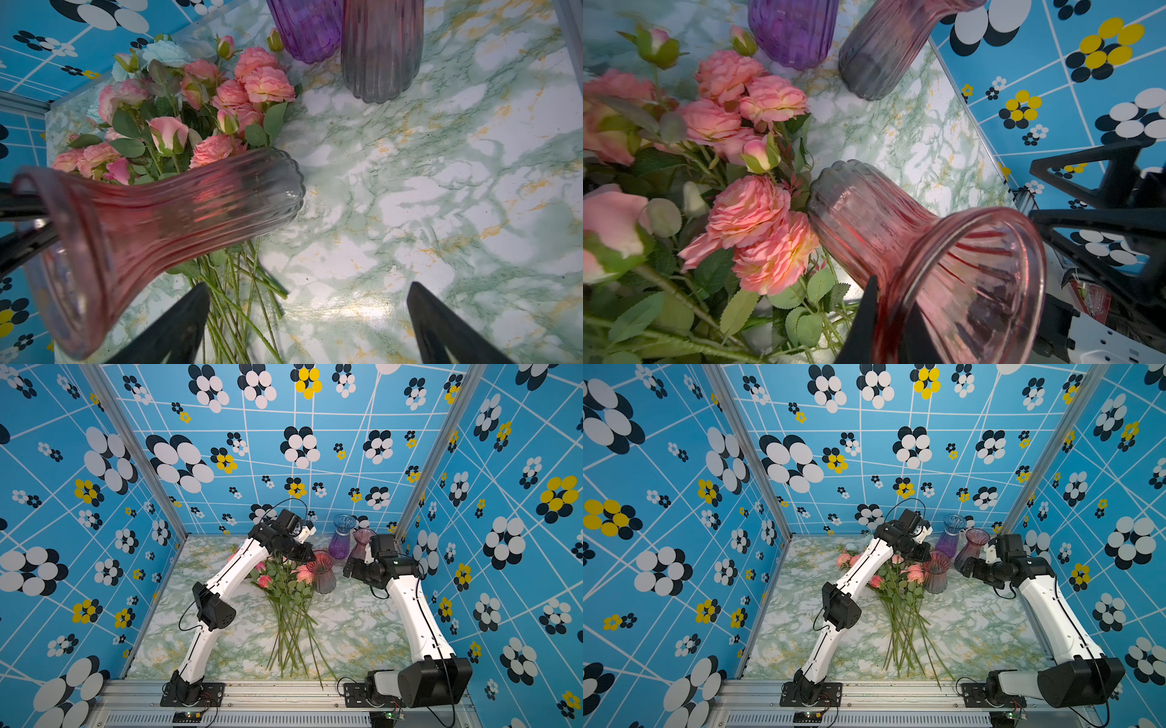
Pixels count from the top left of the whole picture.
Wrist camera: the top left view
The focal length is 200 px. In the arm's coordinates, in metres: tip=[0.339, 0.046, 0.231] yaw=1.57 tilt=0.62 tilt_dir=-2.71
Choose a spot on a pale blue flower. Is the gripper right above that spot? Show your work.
Pale blue flower: at (163, 52)
Going straight down, the gripper lands at: (345, 228)
Error right in the image ≈ -0.250 m
Error up in the image ≈ 0.238 m
Image right, in the arm's axes = (cos(yaw), sin(yaw)) = (cos(1.57), sin(1.57)) = (0.001, 1.000)
Image up, in the arm's axes = (-sin(yaw), cos(yaw)) = (-1.000, 0.001)
Move = error right · image right + error up · image up = -0.250 · (0.001, 1.000) + 0.238 · (-1.000, 0.001) = (-0.238, -0.250) m
Goal = tip + move = (0.339, 0.046) + (-0.238, -0.250) = (0.101, -0.204) m
Length of the move = √((-0.238)² + (-0.250)²) = 0.345 m
Lined up (within 0.02 m)? 0.345 ≥ 0.02, so no
